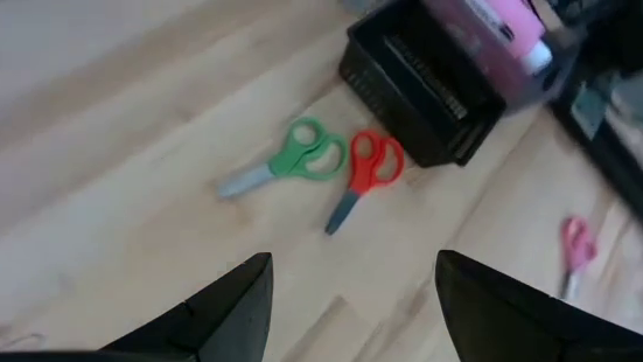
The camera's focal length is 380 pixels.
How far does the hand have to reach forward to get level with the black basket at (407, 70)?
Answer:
33.6 cm forward.
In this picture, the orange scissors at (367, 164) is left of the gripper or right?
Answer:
The orange scissors at (367, 164)? right.
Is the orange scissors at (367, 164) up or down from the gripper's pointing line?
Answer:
It's down.
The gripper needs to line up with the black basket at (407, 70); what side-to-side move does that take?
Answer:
For the black basket at (407, 70): 7.5 cm right.
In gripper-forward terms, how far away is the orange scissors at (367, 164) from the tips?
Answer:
About 24.0 cm.
